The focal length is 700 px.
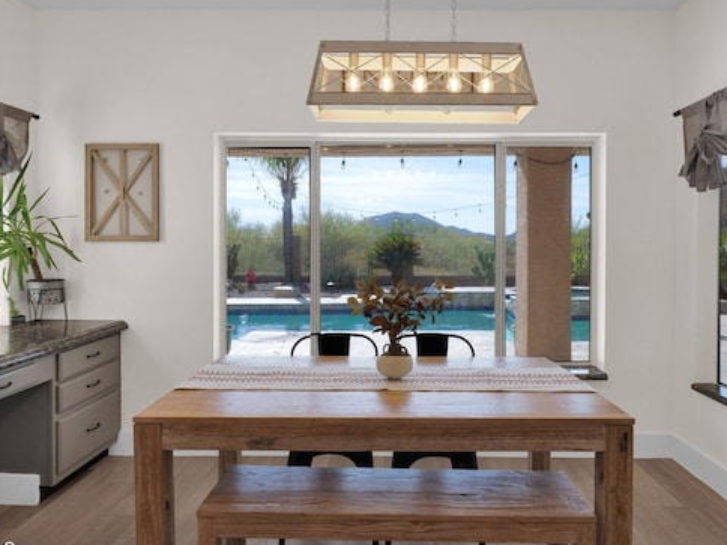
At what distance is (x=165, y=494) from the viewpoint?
2529 mm

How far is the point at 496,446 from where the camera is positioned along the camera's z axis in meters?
2.40

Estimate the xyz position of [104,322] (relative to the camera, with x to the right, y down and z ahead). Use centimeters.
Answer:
(-166, 32, 455)

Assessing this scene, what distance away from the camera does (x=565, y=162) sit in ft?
15.3

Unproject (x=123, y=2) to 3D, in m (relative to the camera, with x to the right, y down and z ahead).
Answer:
(-1.50, -1.69, 4.39)

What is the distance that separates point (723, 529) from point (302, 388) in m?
2.20

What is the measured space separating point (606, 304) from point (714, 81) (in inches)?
58.9

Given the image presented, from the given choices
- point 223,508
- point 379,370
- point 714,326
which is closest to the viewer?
point 223,508

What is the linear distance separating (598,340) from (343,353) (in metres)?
1.88

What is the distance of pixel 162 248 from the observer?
15.1ft

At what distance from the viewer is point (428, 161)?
4708 mm

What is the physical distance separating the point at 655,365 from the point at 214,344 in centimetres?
289

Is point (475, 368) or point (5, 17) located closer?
point (475, 368)

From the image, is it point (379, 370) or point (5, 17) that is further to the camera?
point (5, 17)

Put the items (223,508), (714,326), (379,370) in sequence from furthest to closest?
(714,326)
(379,370)
(223,508)

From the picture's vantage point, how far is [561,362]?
4.68 metres

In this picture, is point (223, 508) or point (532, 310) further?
point (532, 310)

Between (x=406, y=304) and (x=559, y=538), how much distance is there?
1.09m

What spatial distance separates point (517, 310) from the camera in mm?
4689

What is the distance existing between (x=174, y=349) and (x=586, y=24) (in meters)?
3.40

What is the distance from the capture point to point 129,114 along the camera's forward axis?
455cm

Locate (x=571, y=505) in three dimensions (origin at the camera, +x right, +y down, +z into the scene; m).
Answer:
(0.72, 0.81, 2.42)

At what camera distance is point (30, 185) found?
454 cm
